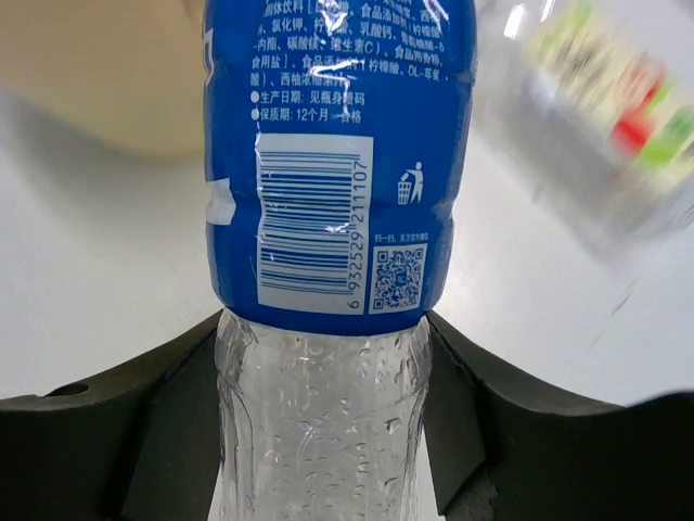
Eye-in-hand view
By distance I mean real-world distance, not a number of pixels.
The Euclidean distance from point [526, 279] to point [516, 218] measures 49mm.
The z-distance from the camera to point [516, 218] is 342mm.
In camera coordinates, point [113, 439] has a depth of 66mm.
